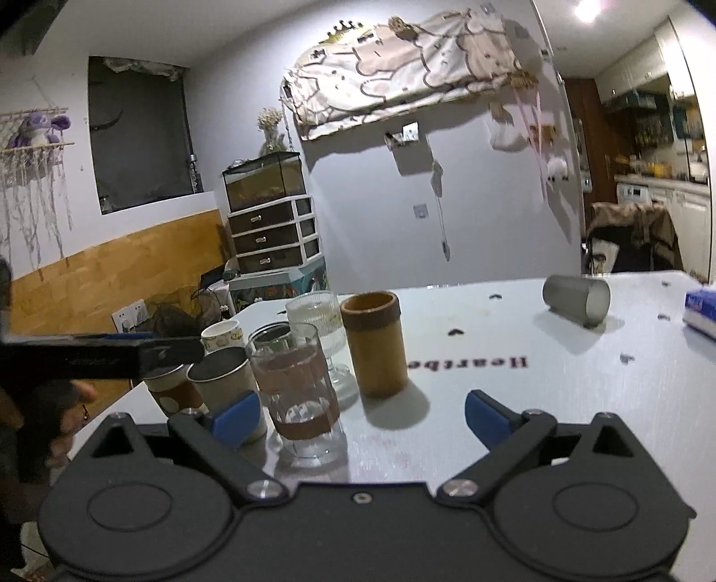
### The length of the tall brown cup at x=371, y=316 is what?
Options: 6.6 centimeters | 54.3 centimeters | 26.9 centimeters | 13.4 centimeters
13.4 centimeters

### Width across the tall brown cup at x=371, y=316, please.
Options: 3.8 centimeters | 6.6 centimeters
6.6 centimeters

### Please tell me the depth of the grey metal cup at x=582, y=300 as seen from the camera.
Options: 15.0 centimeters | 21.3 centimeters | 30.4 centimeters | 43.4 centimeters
43.4 centimeters

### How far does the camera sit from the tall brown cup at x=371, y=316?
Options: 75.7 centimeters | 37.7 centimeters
37.7 centimeters

